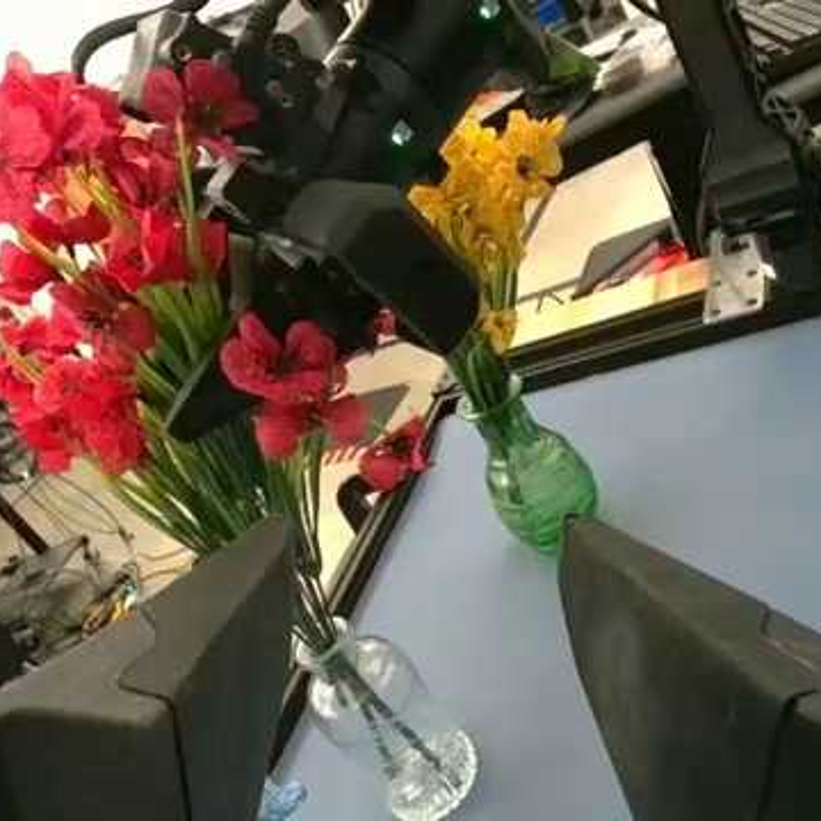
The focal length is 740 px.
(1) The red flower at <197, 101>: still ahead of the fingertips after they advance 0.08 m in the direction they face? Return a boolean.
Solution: true
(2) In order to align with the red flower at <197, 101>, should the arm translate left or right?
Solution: I'd say left.
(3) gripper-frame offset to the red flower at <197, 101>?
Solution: The gripper should go 0.061 m to the left, 0.069 m up and 0.148 m forward.
